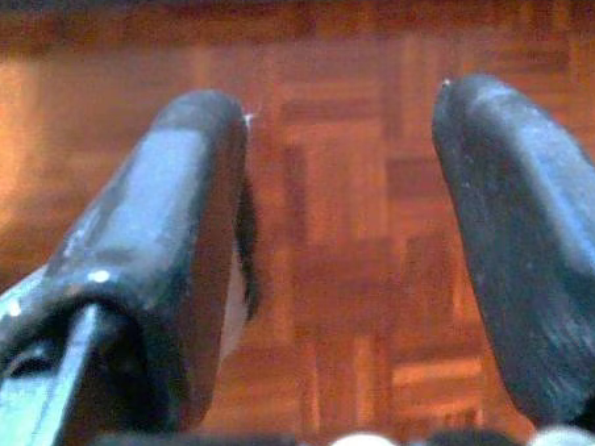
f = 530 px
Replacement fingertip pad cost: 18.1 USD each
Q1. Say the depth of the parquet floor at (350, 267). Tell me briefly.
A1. That's 0.707 m.

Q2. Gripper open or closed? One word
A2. Open

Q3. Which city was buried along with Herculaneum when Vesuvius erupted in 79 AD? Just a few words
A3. Pompeii

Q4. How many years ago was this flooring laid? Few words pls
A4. Can't tell from the photo

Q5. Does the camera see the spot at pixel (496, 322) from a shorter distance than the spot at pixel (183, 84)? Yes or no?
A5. yes

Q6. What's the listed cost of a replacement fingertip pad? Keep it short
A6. 18.1 USD each

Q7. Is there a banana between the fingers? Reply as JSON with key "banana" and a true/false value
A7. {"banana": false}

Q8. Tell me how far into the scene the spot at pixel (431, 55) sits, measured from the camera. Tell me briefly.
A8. About 0.648 m from the camera.

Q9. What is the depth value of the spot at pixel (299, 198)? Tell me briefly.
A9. About 0.684 m.

